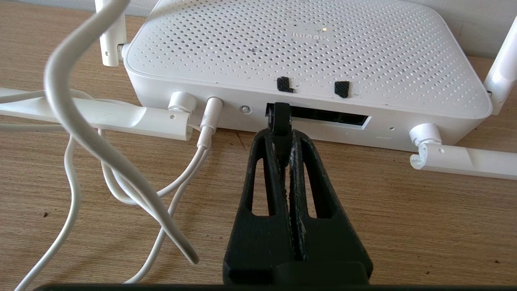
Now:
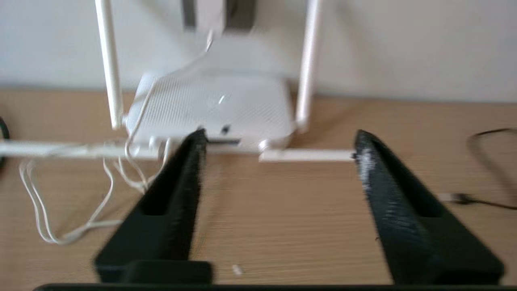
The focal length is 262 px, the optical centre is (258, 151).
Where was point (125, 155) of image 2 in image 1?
[115, 123]
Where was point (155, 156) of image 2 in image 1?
[179, 131]
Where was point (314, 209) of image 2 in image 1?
out of view
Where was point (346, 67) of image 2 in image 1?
out of view
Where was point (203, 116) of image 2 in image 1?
[288, 58]
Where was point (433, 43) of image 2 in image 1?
out of view
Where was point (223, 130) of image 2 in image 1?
[337, 92]
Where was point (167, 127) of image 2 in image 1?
[211, 74]
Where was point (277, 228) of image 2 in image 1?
out of view
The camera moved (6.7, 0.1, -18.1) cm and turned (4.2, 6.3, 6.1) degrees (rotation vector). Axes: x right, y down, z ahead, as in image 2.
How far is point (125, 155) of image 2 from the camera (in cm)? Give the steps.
In image 1: (115, 123)
Lens distortion: small
Without the rotation = (115, 123) rotated by (-4.2, -6.3, -6.1) degrees = (74, 159)
Parallax in x = 74 - 125 = -51 px
Pixels from centre = 74 - 258 = -184 px
Depth = (focal length · move right - pixels from centre · move ahead) / parallax = (262 · 6.7 - (-184) · (-18.1)) / (-51) = (1755.4 - 3330.4) / (-51) = -1575 / (-51) = 30.9 cm
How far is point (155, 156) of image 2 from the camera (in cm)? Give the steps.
In image 1: (179, 131)
Lens distortion: small
Without the rotation = (179, 131) rotated by (-4.2, -6.3, -6.1) degrees = (146, 160)
Parallax in x = 146 - 155 = -9 px, too small to triangulate
Estimated depth ≈ 31.0 cm
